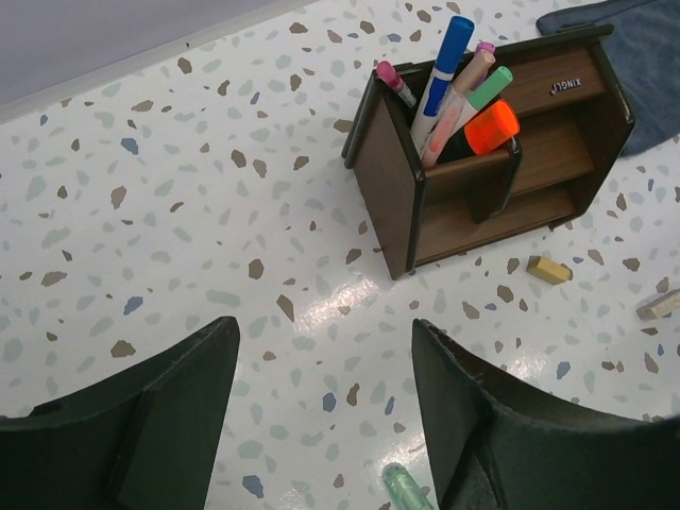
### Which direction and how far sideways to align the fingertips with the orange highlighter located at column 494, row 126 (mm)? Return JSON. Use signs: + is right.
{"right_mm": 110}

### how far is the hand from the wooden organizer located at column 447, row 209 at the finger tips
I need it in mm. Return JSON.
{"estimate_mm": 247}

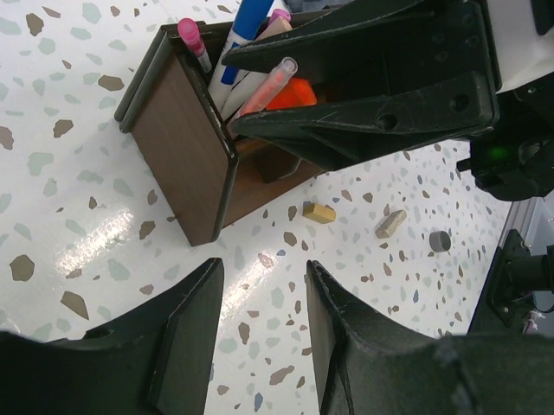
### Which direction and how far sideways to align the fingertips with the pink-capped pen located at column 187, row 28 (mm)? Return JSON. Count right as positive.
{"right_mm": -40}

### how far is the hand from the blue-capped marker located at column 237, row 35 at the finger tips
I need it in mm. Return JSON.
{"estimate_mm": 144}

